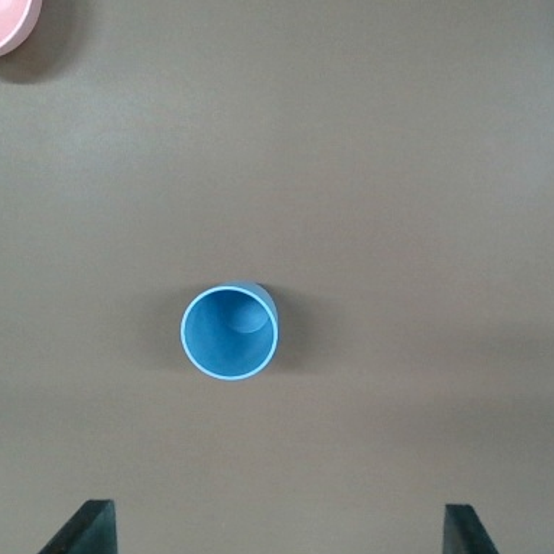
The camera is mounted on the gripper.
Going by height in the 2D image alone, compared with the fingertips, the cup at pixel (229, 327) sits higher.
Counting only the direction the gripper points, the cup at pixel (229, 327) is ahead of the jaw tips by 392 mm.
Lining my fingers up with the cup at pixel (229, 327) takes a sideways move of 77 mm to the left.
